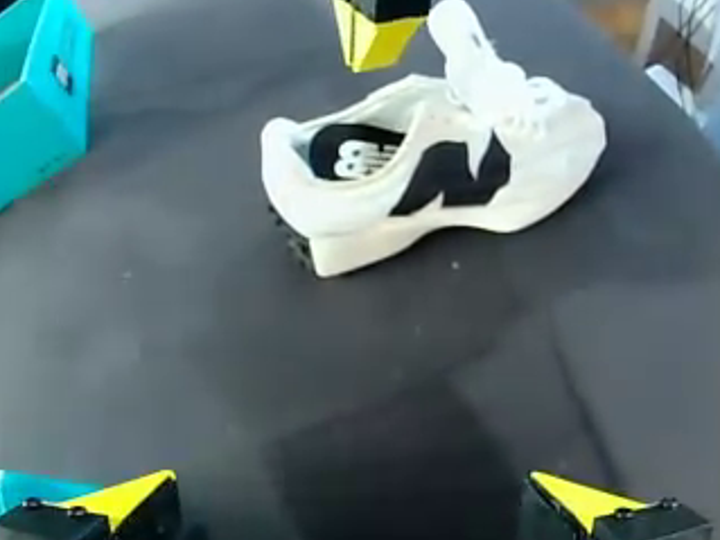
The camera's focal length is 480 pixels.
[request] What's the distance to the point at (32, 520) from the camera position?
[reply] Roughly 0.060 metres from the viewpoint.
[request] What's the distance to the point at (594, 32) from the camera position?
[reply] Roughly 0.491 metres from the viewpoint.
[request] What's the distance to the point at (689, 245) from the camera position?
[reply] Roughly 0.353 metres from the viewpoint.
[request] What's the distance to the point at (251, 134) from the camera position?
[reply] Roughly 0.479 metres from the viewpoint.
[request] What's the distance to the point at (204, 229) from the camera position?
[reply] Roughly 0.432 metres from the viewpoint.
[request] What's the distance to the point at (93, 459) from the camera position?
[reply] Roughly 0.343 metres from the viewpoint.
